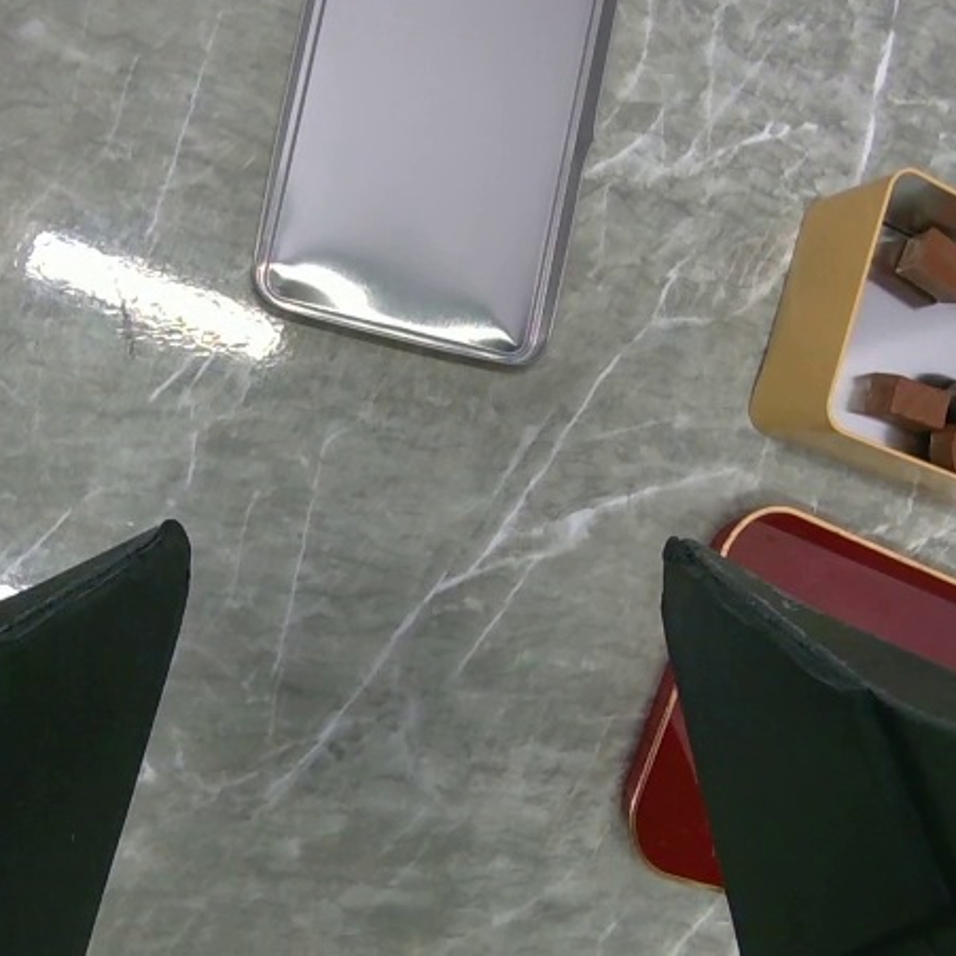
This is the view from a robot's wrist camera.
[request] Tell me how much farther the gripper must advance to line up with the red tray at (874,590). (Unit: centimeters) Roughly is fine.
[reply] 12 cm.
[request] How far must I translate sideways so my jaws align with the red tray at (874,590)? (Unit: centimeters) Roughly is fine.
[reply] It comes to 21 cm right.
